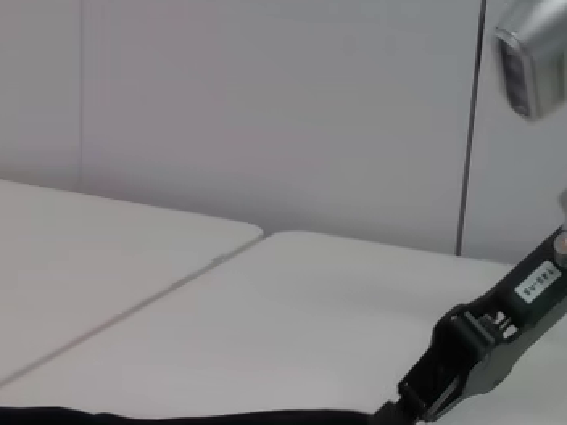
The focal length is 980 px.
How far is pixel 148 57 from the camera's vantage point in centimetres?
92.0

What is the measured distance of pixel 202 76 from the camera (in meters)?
0.906

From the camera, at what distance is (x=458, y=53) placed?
32.33 inches

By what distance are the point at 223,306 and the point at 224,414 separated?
0.182 meters

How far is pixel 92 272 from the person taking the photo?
28.95 inches

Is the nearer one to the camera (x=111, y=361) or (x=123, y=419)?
(x=123, y=419)

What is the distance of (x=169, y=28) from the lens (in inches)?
35.70

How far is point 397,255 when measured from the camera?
83.1 cm

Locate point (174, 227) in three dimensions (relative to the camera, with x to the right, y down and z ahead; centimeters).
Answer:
(-9.5, 1.3, 86.6)

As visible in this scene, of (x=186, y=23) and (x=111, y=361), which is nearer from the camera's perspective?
(x=111, y=361)

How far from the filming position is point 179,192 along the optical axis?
0.942 metres

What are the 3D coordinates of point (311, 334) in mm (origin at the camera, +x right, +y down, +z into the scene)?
(19, 80, 645)

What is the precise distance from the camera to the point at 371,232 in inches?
34.74

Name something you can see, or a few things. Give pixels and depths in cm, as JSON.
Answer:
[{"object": "pale wall", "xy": [297, 7], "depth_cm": 86.0}]

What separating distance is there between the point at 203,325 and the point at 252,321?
0.033 m

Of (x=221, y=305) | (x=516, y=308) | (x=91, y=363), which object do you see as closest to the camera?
(x=516, y=308)

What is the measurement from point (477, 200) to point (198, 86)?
0.276 metres

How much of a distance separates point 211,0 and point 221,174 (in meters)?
0.161
